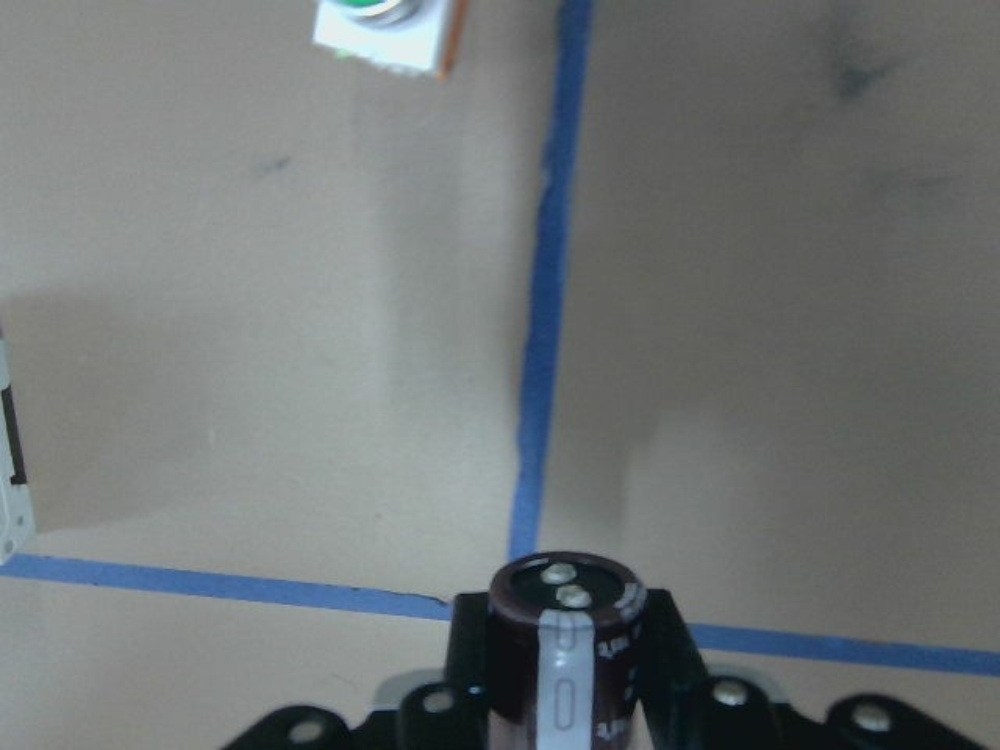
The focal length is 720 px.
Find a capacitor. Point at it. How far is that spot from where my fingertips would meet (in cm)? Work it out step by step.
Where the fingertips would meet: at (560, 637), depth: about 16.0 cm
Capacitor: at (564, 624), depth: about 12.4 cm
Ahead = object depth - fingertip depth = 12.4 - 16.0 = -3.6 cm
Right of the fingertips: about -0.2 cm
Down from the fingertips: about -1.6 cm
Straight-line distance = sqrt(ahead^2 + right^2 + down^2) = sqrt((-3.6)^2 + (-0.2)^2 + (-1.6)^2) = 3.9 cm
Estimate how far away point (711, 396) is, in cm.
22.6
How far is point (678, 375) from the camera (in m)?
0.225
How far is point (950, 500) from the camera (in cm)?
23.0
